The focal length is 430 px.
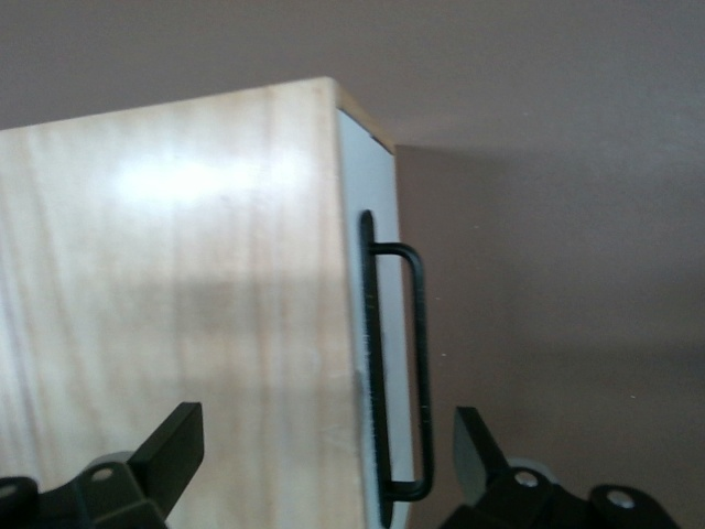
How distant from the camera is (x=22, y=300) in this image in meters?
0.265

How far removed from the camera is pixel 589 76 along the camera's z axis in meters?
0.360

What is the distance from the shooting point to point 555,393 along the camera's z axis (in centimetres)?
39.4

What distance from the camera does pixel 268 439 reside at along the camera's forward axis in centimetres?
23.4

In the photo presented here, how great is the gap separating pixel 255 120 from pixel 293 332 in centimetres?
10.9

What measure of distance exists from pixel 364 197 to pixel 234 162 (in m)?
0.080

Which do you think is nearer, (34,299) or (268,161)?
(268,161)

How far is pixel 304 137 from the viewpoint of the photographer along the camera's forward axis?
20.8cm

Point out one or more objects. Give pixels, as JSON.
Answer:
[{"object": "black wire handle", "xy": [421, 365]}]

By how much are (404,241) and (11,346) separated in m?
0.314

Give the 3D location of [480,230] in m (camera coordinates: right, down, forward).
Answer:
(0.116, -0.035, 0.396)

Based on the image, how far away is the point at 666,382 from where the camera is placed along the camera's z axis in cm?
37.0

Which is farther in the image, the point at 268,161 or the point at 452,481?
the point at 452,481

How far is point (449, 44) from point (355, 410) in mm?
333

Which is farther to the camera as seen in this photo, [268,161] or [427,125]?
[427,125]

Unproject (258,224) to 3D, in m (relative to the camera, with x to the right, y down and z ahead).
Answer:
(-0.050, -0.023, 0.219)

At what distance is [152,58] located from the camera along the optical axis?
1.514 feet

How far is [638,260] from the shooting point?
14.40 inches
